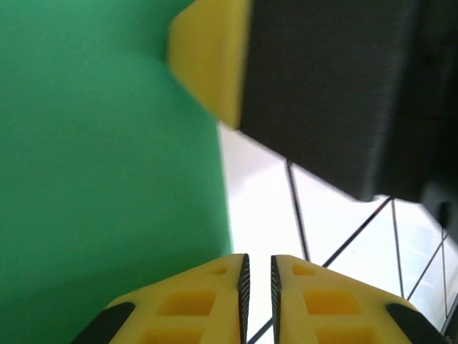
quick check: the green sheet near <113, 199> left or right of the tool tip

Confirmed: left.

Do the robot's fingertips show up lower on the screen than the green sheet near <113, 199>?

Yes.

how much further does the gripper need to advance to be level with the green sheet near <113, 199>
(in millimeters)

8 millimeters from the fingertips.

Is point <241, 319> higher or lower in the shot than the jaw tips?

In the shot, point <241, 319> appears lower than the jaw tips.

